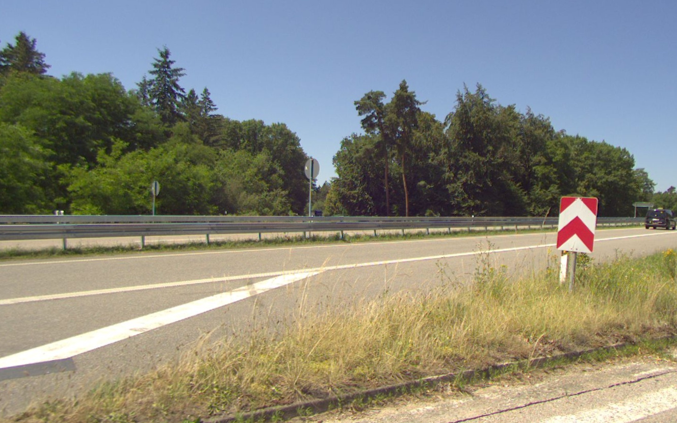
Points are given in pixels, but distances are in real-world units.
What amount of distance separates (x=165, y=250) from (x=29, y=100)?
41915 mm

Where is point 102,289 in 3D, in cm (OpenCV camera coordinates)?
(-335, 107, 712)

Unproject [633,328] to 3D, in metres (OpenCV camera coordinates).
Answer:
(3.20, 1.22, 5.43)

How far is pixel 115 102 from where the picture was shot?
5456 centimetres

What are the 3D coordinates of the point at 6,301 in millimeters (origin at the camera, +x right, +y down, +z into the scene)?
(-4162, 1093, 6276)

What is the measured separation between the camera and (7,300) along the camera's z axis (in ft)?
20.8

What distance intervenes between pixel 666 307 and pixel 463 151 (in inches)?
2853

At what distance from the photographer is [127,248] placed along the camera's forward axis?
11.9m

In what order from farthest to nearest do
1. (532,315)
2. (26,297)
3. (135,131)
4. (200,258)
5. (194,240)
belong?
1. (135,131)
2. (194,240)
3. (200,258)
4. (26,297)
5. (532,315)

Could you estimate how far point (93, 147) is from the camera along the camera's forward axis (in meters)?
45.2

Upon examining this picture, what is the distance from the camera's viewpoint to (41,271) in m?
8.55

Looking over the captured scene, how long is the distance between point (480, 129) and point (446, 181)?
348 inches

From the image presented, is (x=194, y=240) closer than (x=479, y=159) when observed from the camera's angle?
Yes

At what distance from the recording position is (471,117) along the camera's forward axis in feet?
248

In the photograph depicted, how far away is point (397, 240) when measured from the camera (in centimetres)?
1692

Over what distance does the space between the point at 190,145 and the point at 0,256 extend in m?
61.0

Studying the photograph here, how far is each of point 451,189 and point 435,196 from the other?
108 inches

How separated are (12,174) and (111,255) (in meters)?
27.4

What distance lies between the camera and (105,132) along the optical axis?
155ft

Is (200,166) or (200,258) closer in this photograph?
(200,258)

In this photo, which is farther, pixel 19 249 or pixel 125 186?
pixel 125 186

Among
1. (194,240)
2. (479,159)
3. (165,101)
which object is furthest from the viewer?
(165,101)

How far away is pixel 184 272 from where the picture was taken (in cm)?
888
